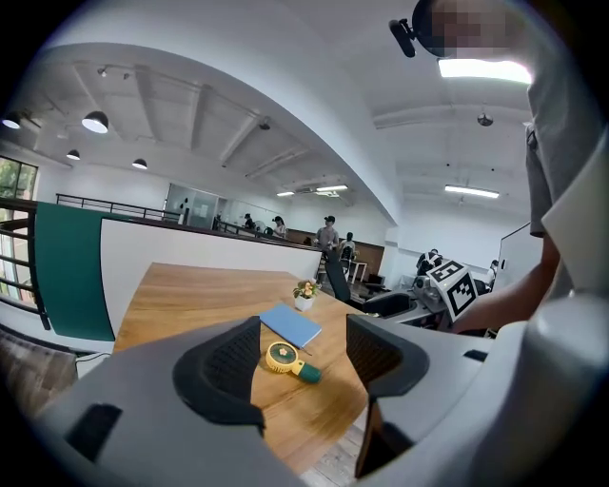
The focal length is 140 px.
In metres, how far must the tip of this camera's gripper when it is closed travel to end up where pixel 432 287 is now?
0.24

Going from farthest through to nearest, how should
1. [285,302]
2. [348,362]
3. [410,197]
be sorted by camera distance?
[410,197]
[285,302]
[348,362]

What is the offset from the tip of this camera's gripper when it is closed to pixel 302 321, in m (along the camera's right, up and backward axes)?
(-0.014, -0.250, -0.411)

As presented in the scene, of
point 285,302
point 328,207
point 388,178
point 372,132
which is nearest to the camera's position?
point 285,302

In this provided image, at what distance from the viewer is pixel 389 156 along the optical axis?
2.68 metres

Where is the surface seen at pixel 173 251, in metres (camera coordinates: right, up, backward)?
(-0.773, -0.043, -0.682)

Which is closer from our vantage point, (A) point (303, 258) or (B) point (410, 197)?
(A) point (303, 258)

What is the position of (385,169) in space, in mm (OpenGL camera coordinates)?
(1759, 1605, -2635)

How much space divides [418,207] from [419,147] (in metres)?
1.97

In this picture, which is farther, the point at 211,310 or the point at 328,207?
the point at 328,207

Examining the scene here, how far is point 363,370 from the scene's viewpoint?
0.217 ft

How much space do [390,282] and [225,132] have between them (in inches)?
268.25

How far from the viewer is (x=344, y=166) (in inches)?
69.78

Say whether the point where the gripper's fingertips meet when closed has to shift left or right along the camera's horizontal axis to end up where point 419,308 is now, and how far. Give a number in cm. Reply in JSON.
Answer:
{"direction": "right", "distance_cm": 18.0}

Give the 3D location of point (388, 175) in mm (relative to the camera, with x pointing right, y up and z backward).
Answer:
(1918, 1562, -2790)

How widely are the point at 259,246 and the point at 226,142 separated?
494.4cm

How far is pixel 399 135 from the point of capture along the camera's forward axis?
2141mm

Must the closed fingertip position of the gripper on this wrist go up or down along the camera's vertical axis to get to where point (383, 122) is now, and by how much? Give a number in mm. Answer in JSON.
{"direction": "up", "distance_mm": 2283}

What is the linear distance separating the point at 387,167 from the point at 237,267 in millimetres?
3451

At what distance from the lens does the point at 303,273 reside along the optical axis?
4.833 feet

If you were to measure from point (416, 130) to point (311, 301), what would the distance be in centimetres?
338.6

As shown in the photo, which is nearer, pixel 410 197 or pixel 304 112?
pixel 304 112

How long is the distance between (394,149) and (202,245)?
387.3 cm

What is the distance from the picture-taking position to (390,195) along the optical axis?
301.0 centimetres

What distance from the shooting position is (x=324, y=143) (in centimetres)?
138.7

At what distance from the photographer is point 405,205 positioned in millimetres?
3869

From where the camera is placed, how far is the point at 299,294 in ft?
2.08
